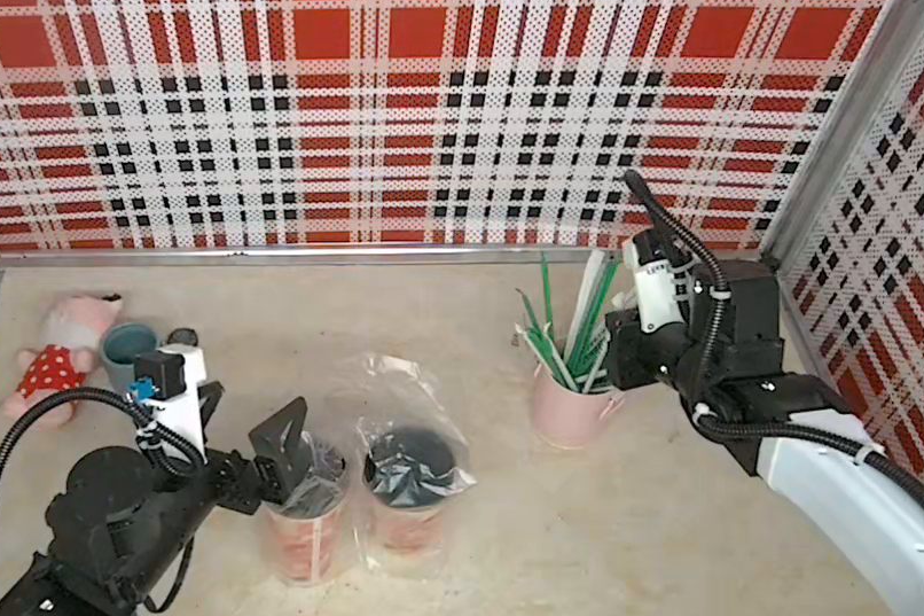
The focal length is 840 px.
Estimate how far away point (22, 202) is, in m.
1.204
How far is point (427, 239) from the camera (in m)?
1.282
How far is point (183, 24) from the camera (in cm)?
99.6
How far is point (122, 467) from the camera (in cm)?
56.7
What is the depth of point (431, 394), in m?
0.789
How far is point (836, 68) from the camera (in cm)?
103.6
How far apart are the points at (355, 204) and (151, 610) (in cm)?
73.0
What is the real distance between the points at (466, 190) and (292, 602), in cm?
63.7
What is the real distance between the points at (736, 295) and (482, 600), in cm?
44.0
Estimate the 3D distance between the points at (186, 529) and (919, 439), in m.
0.864
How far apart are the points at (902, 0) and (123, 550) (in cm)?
101.1
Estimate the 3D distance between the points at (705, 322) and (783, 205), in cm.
65.3
